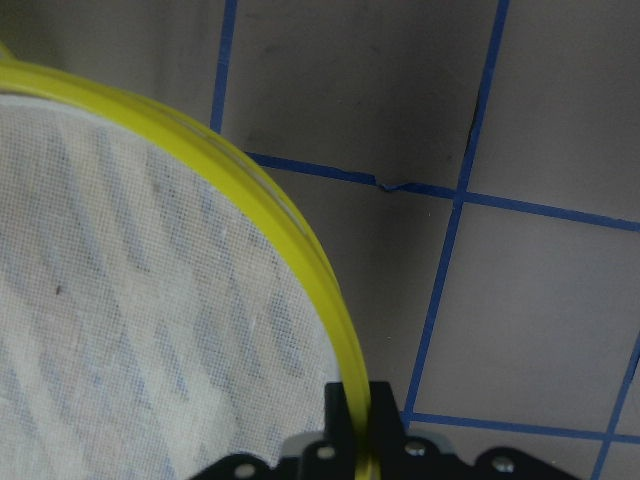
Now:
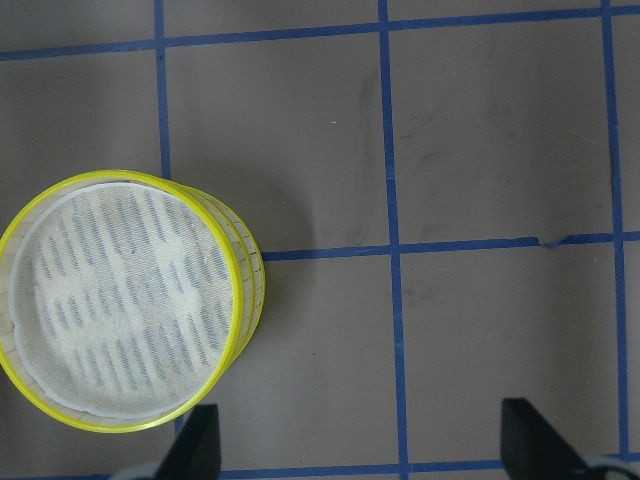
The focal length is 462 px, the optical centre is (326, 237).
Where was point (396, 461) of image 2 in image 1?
hidden
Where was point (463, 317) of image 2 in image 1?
hidden
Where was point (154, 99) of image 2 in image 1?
out of view
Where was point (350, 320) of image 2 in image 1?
hidden
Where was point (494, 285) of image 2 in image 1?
[316, 217]
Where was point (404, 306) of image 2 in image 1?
hidden
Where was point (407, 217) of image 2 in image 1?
[234, 116]
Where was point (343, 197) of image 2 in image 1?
[160, 72]
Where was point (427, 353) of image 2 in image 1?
hidden
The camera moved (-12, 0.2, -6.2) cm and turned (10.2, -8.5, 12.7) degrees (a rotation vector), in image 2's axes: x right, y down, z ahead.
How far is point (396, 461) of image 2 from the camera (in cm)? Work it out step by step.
Match in image 1: hidden, so can't triangulate
Depth by eye ≈ 50.3 cm
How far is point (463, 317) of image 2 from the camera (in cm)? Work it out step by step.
Match in image 1: hidden, so can't triangulate
Depth by eye ≈ 49.7 cm
